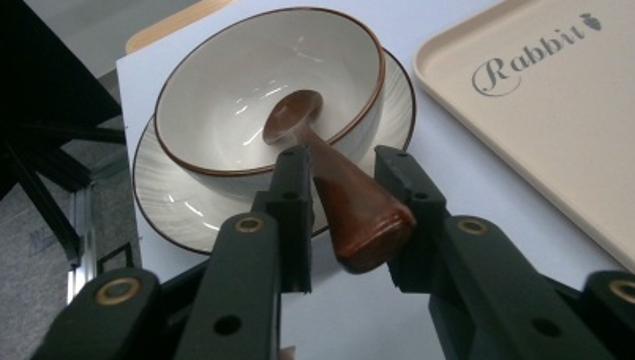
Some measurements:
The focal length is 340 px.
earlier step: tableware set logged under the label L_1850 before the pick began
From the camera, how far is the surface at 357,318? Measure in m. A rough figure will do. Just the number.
0.16
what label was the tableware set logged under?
the tableware set was logged under L_1850.
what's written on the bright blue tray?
the tray is beige, and it says "Rabbit"
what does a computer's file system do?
organizes how files are stored and found
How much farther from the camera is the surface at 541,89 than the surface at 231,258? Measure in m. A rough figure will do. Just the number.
0.15
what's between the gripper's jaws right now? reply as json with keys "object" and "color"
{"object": "spoon", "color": "brown"}
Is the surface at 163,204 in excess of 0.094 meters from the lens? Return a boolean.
true
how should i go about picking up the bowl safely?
grip the rim gently and keep it level
